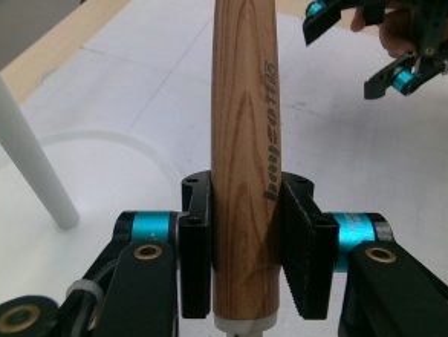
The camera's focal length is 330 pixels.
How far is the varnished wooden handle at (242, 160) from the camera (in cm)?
8.4
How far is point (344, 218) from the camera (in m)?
0.074
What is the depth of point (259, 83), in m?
0.085
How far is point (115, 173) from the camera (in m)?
0.309
